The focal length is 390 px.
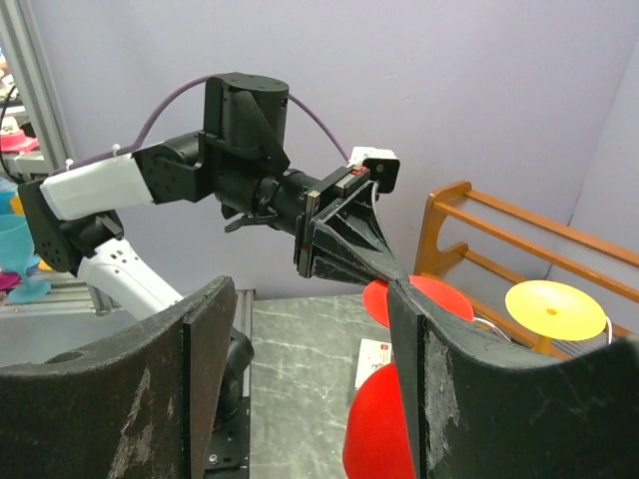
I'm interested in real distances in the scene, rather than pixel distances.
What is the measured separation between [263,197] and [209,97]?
0.322 ft

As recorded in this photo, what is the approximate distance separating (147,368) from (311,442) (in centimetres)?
56.4

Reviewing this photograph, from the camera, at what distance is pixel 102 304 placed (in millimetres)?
781

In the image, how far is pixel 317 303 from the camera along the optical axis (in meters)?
0.84

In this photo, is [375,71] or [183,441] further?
[375,71]

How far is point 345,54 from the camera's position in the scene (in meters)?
0.65

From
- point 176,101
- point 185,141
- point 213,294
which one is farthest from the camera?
point 176,101

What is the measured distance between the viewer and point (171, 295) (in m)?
0.53

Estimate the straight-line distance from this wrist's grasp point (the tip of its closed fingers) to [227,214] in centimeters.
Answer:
26.7

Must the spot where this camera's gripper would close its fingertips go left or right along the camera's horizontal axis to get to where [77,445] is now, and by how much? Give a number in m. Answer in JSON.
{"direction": "left", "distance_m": 0.035}

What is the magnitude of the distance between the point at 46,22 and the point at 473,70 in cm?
68.5

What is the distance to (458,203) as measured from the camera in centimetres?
65.4

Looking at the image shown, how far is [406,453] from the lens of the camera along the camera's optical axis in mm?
278

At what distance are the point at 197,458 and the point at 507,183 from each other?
2.785ft

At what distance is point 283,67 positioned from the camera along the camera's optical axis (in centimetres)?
64.8

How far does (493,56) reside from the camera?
689mm

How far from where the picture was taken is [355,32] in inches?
25.13

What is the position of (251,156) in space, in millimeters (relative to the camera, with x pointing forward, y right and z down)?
(331, -64, -68)

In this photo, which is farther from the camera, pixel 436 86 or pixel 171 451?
pixel 436 86

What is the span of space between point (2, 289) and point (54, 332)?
21.0 centimetres

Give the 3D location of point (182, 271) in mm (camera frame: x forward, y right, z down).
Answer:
(815, -301, 73)

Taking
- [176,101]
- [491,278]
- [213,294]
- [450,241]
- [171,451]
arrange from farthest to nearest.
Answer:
1. [450,241]
2. [491,278]
3. [176,101]
4. [213,294]
5. [171,451]

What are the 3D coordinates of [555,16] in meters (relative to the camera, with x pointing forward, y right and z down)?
(0.671, 0.395, -0.381)

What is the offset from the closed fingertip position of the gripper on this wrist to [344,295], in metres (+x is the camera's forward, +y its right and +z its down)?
(0.718, 0.043, 0.114)

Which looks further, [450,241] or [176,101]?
[450,241]

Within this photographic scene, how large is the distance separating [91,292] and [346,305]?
512 mm

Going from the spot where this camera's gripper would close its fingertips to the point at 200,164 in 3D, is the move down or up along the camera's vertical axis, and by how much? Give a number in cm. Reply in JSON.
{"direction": "up", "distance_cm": 8.4}
